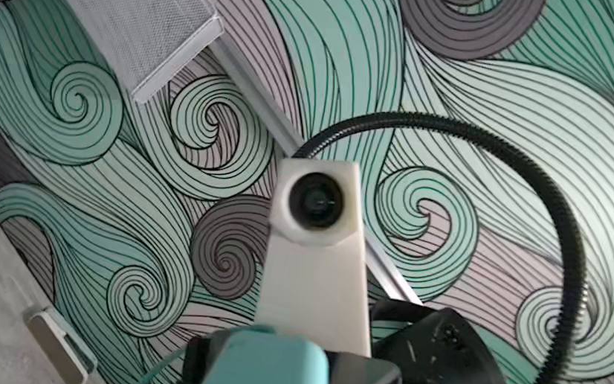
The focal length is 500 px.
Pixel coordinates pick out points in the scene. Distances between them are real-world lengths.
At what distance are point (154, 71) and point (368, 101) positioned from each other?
0.964 feet

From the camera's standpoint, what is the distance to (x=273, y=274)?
20.8 cm

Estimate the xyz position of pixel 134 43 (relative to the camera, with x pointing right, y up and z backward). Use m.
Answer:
(-0.228, 0.182, -0.629)

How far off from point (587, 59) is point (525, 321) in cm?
31.9

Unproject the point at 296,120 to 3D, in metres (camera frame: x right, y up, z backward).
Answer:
(-0.023, 0.093, -0.729)

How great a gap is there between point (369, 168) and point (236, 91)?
212 mm

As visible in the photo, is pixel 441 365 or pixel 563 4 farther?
pixel 563 4

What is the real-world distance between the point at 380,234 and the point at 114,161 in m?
0.403

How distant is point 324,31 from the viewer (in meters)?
0.724

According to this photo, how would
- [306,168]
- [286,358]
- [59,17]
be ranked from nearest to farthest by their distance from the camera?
[286,358]
[306,168]
[59,17]

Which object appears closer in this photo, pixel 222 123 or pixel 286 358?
pixel 286 358

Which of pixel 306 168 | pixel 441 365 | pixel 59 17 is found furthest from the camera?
pixel 59 17

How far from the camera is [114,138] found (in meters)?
0.729

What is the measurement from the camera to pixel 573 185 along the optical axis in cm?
73.9

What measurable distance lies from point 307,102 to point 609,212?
1.301ft

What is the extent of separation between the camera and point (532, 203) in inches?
29.23

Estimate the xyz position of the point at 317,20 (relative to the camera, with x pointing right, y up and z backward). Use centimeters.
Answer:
(0.6, 21.9, -72.3)

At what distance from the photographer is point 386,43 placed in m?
0.727

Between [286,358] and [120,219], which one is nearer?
[286,358]

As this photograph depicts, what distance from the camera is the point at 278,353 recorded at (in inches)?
4.31

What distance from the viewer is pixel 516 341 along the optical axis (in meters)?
0.751

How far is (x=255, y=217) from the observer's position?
73.9cm

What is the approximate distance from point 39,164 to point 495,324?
0.700 metres
